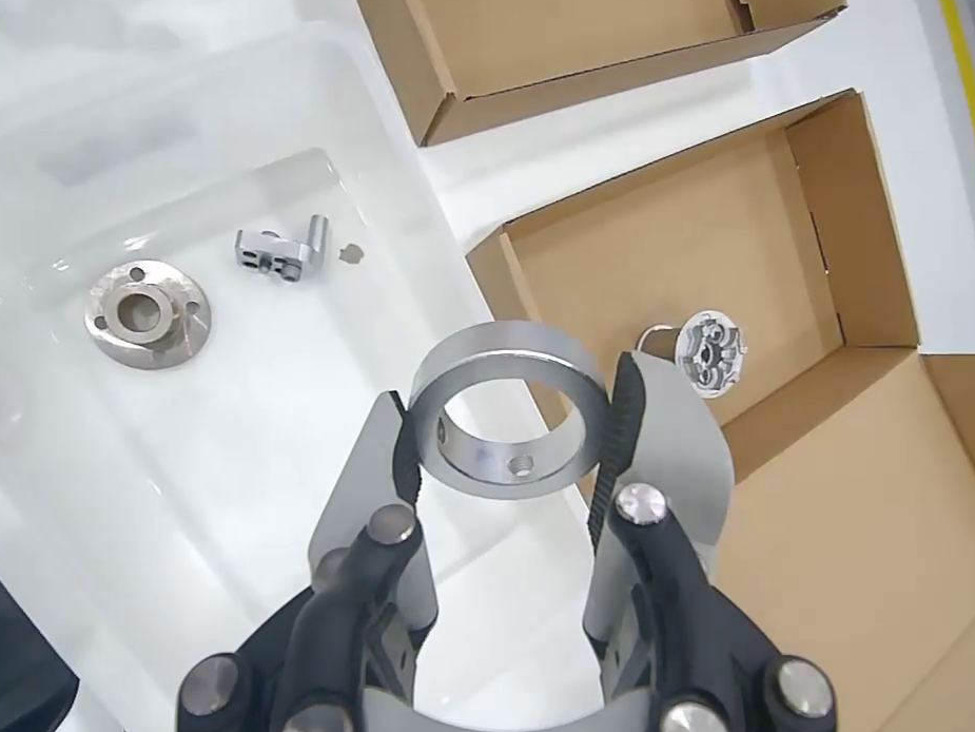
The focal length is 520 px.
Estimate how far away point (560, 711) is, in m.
0.370
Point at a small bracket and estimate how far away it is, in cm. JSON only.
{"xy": [277, 250], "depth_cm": 27.1}
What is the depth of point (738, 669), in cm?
7.3
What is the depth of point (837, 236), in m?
0.424
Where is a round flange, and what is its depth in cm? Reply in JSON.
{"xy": [150, 314], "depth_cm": 25.1}
